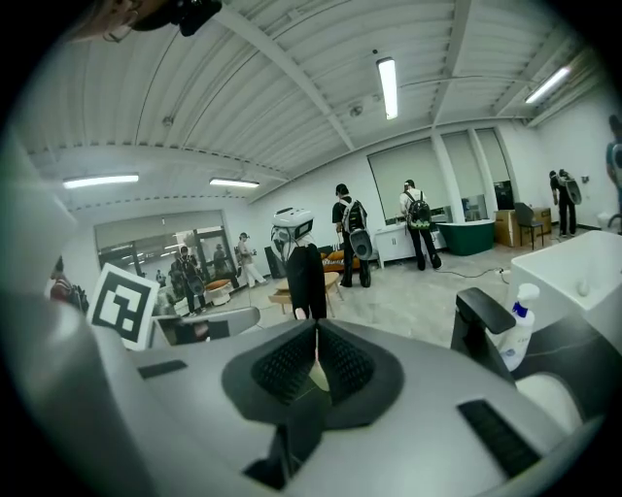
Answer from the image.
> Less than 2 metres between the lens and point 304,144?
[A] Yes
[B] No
[B] No
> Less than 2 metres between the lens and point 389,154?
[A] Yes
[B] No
[B] No
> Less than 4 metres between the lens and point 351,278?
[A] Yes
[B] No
[A] Yes
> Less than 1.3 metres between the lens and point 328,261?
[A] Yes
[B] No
[B] No
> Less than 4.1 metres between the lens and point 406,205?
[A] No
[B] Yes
[B] Yes
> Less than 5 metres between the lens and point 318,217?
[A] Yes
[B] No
[A] Yes
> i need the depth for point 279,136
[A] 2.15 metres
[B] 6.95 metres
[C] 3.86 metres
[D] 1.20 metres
[A] 2.15 metres
